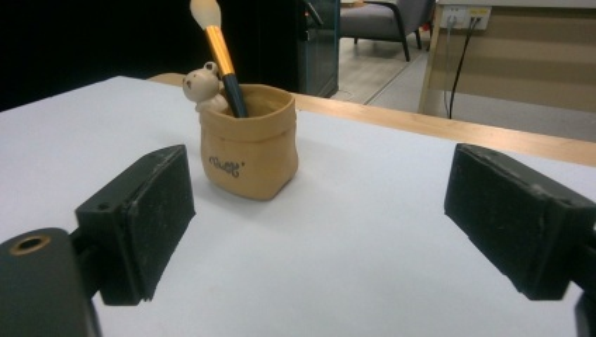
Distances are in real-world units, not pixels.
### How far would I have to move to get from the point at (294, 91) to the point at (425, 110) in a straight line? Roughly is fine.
That's roughly 69 cm.

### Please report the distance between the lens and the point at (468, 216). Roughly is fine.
The point at (468, 216) sits about 9 cm away.

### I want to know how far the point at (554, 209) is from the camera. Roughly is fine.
I'd say 6 cm.

